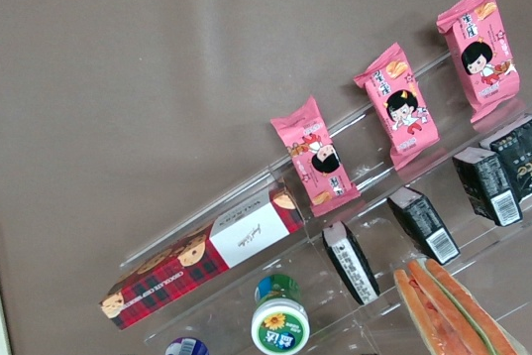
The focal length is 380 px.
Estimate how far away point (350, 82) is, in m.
0.46
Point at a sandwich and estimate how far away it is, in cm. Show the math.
Position in the image: (459, 320)
Edges: (430, 351), (478, 304)
Apparent span = √((478 − 430)² + (351 − 304)²) = 67 px
Actual span ≈ 5.4 cm
Distance from the camera = focal length × actual span ÷ apparent span = 380 × 5.4 ÷ 67 = 30.6 cm
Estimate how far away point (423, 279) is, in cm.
34.3
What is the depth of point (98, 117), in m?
0.47
